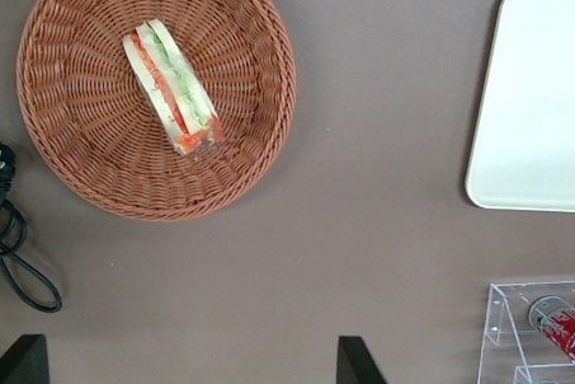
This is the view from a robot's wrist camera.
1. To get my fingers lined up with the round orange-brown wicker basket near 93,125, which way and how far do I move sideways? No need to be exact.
left 15 centimeters
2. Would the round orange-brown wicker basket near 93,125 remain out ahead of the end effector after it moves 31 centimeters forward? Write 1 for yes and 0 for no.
1
